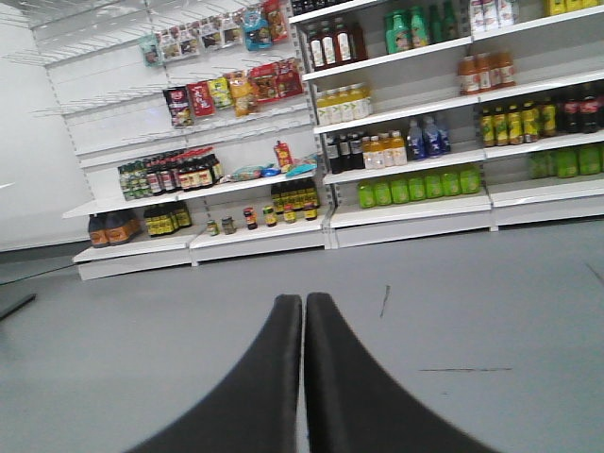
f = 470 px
> Need depth of the spot at <35, 326> from the camera.
about 2.62 metres
> Now determine: the spot at <330, 130> or the spot at <142, 247>, which is farther from the camera?
the spot at <142, 247>
> Which lies at the greater depth: the spot at <589, 352> or the spot at <570, 87>?
the spot at <570, 87>
> Given 1 metre, is the spot at <545, 205> nearer the camera than that? (Y/N)
N
> the depth at the spot at <50, 357>?
about 2.22 metres
> Distance of the spot at <570, 87> relative to the spot at <330, 130>?
about 1.24 metres
